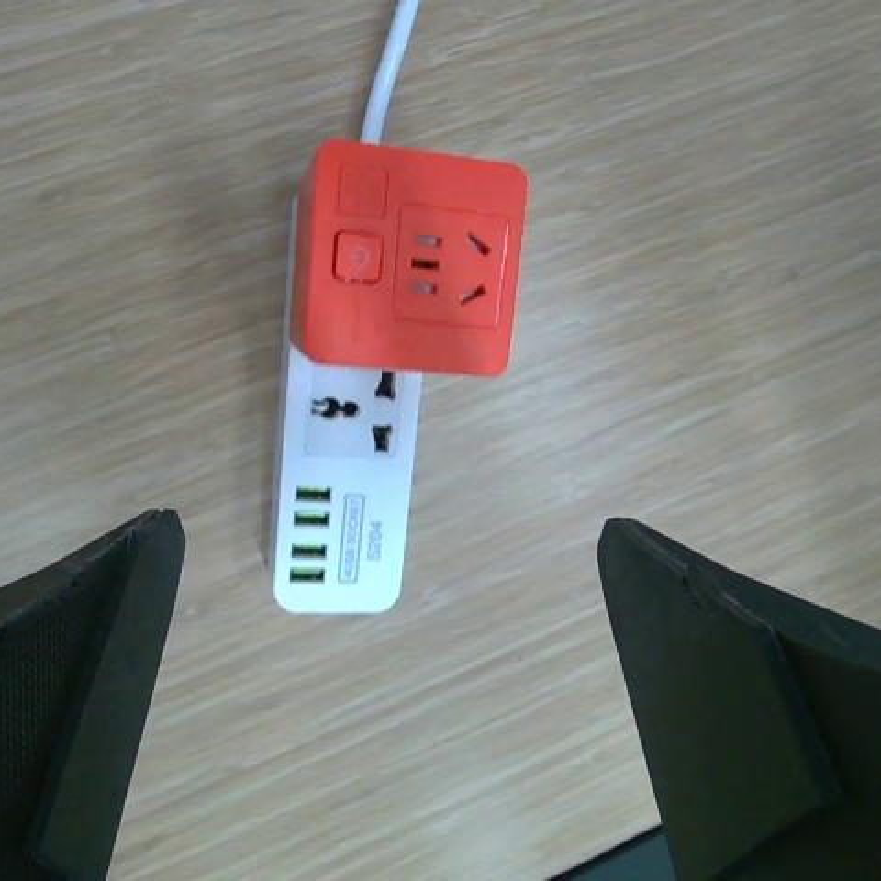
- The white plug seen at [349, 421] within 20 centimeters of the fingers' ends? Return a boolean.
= true
